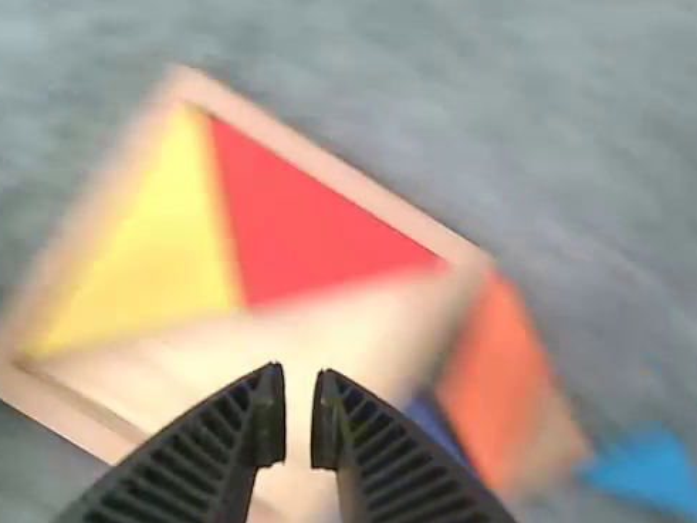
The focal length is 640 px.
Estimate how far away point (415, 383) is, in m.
0.219
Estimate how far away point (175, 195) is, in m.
0.213
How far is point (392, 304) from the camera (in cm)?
21.9
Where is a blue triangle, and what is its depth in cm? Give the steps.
Location: (648, 473)
Endpoints: (642, 504), (666, 429)
Size in pixels = sqrt((666 - 642)^2 + (504 - 429)^2) = 79 px
Physical size: about 2.7 cm
Distance = focal length * physical size / size in pixels = 640 * 2.7 / 79 = 21.9 cm
